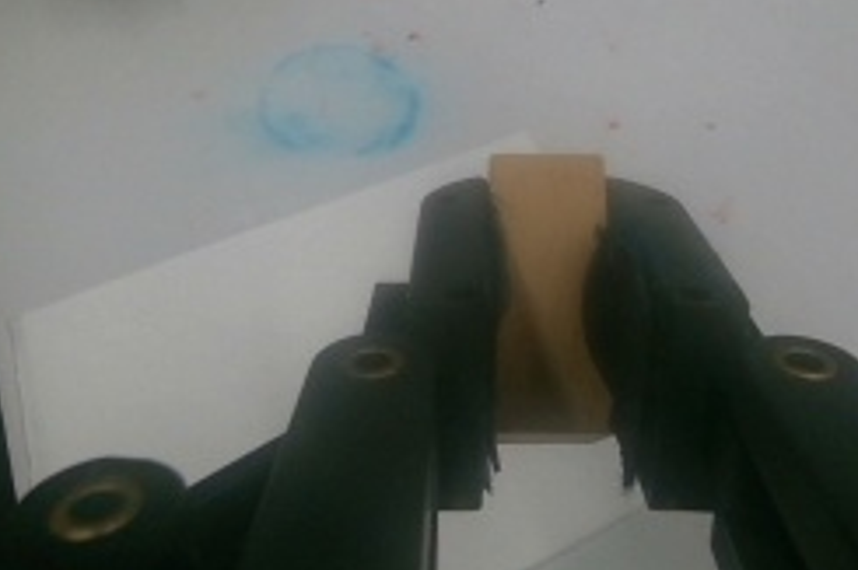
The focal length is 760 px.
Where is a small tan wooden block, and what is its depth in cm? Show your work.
Location: (548, 183)
Endpoints: (547, 154), (552, 438)
Size in the image = sqrt((552 - 547)^2 + (438 - 154)^2) = 284 px
Actual size: about 3.8 cm
Depth = focal length * actual size / size in the image = 760 * 3.8 / 284 = 10.2 cm
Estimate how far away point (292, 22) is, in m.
0.250
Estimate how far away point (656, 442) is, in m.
0.081
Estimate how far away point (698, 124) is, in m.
0.243
